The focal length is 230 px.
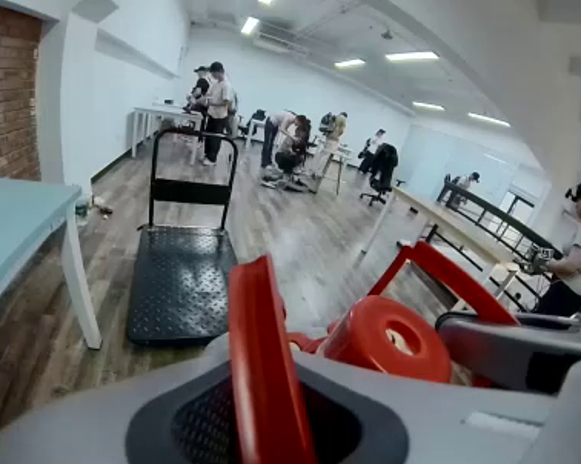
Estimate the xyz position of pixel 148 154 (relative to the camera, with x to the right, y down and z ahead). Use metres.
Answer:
(-2.193, -1.242, 3.101)

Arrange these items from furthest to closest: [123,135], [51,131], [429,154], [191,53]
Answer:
[429,154] → [191,53] → [123,135] → [51,131]

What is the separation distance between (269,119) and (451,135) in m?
5.277

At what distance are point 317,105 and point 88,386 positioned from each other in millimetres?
7294

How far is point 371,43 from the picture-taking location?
177.06 inches

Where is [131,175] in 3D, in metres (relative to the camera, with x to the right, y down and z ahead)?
(-1.827, -0.669, 2.263)

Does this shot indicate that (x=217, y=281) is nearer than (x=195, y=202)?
Yes

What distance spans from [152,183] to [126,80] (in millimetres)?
2239

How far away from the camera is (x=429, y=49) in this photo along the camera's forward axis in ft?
10.012

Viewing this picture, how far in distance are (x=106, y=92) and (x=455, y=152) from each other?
767.7cm

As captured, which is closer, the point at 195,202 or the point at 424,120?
the point at 195,202

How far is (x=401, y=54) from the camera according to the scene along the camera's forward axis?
364.6 centimetres

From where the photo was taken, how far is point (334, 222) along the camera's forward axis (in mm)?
2914

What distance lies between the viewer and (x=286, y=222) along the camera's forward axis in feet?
8.119

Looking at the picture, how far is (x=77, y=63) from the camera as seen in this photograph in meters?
0.893

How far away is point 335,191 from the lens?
4.297m

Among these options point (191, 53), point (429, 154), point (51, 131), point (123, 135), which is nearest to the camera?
point (51, 131)

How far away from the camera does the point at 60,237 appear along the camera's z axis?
0.464m

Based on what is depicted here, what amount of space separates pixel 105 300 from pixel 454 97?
26.923 ft

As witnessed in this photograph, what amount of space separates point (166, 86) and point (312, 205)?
4387mm

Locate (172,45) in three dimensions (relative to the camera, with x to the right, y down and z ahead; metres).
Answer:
(-2.204, -3.777, 3.490)

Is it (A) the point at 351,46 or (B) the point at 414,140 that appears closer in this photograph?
(A) the point at 351,46

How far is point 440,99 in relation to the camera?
5.747 m
